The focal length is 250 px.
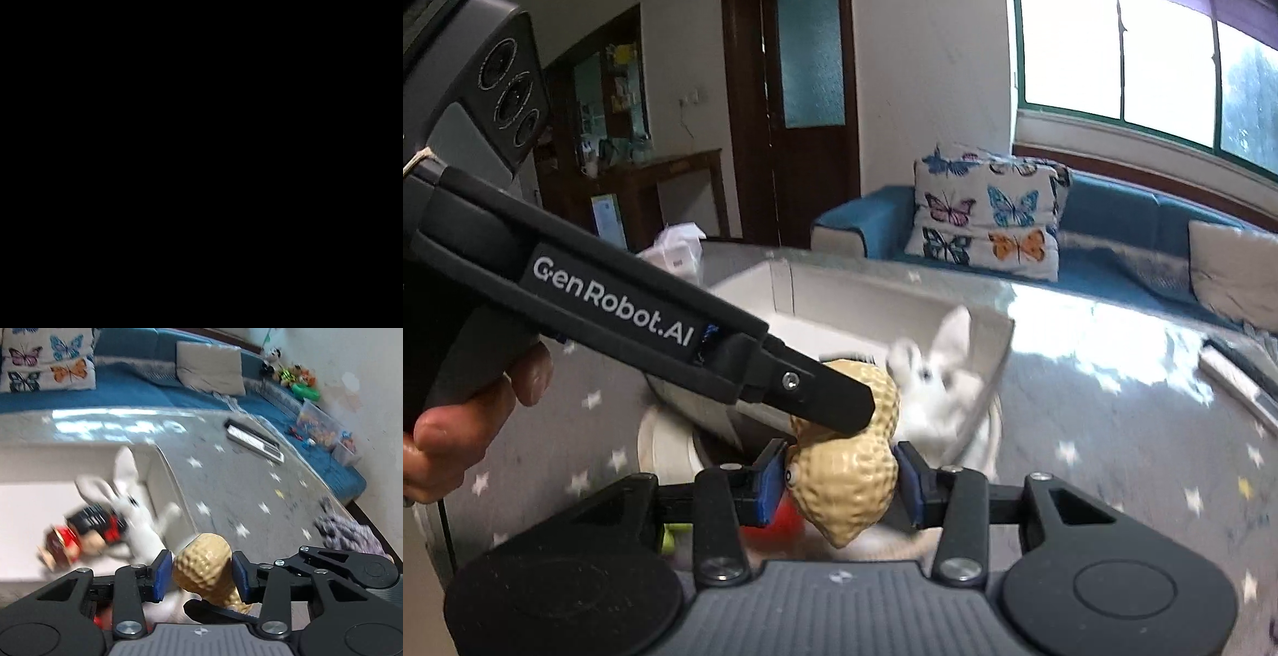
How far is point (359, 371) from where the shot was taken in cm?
164.8

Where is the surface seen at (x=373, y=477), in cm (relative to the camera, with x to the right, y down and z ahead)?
(143.4, -12.5, 171.7)

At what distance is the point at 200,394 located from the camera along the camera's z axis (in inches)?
69.73

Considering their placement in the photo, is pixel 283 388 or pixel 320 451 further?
pixel 283 388

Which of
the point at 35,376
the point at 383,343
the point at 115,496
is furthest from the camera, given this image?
the point at 383,343

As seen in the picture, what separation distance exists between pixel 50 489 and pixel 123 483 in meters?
0.111

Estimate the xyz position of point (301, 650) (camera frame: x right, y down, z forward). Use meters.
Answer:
(0.025, 0.039, 0.048)

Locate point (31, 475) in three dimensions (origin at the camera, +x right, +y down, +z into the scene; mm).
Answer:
(-241, -25, 294)

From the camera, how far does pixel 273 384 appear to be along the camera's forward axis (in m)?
2.192

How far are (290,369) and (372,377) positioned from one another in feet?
2.773

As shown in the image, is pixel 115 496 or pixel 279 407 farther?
pixel 279 407

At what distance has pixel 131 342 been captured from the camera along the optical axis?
1.548m

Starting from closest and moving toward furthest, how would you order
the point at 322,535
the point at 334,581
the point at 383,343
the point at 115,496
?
the point at 334,581 → the point at 115,496 → the point at 322,535 → the point at 383,343

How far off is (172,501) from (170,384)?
163.9 cm

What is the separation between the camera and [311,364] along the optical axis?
78.96 inches

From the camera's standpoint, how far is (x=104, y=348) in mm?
1467

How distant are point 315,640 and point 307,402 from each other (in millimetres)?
2122

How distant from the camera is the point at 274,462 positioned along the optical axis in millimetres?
611

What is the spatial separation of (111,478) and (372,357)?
2.269 meters

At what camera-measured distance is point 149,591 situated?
0.099 m

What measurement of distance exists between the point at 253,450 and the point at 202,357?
5.064 feet

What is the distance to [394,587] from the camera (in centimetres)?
12.9

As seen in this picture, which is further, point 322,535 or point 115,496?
point 322,535
